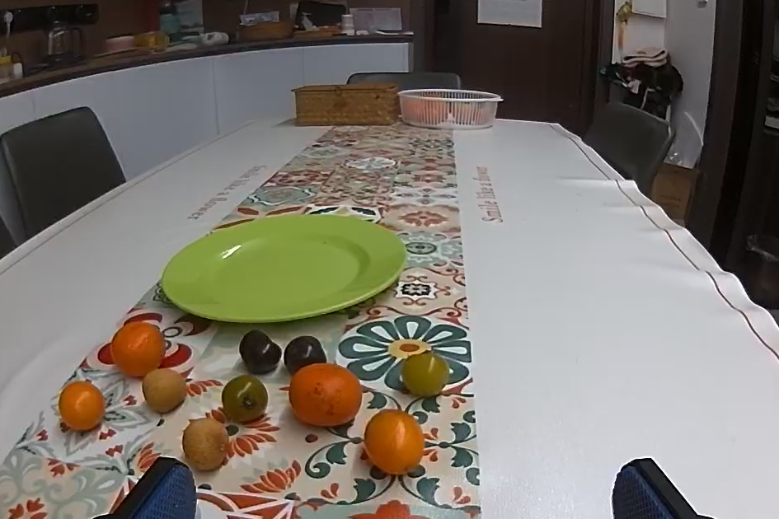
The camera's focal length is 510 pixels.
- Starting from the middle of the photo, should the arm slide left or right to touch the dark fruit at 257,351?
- left
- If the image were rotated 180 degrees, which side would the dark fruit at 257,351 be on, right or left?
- right
